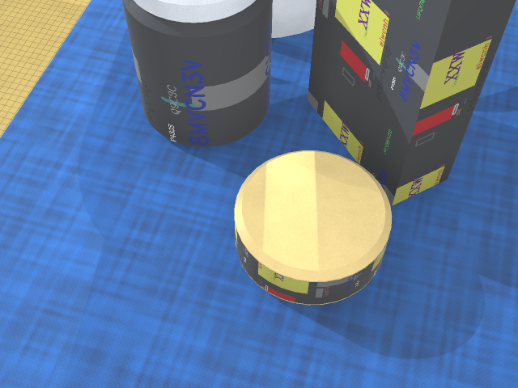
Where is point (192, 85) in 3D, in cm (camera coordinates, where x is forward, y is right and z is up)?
(38.6, -3.7, 6.1)

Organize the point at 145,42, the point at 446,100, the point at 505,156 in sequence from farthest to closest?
the point at 505,156 > the point at 145,42 > the point at 446,100

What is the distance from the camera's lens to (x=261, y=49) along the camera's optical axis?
0.39m

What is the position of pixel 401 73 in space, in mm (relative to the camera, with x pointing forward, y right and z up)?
(345, 71, 60)

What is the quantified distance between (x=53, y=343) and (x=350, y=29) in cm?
23.0

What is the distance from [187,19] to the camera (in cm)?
35.2

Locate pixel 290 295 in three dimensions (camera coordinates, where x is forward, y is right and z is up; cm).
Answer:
(36.5, 1.7, -5.4)

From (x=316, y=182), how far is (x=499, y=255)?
115 millimetres

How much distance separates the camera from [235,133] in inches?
16.87

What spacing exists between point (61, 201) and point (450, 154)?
0.758 ft

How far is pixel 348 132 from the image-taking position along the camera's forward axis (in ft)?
1.40

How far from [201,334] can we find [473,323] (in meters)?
0.15

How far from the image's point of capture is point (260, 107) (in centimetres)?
42.9

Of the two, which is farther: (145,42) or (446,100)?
(145,42)

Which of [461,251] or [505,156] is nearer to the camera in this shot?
[461,251]

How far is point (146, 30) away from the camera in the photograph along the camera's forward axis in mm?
364

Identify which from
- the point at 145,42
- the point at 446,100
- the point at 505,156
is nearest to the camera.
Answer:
the point at 446,100

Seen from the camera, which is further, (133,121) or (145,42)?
(133,121)

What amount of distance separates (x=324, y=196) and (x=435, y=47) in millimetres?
103

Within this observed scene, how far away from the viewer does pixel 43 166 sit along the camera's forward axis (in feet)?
1.41

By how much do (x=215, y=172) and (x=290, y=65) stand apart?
0.11m

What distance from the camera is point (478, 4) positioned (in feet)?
0.98

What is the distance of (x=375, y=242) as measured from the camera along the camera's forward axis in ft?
1.17
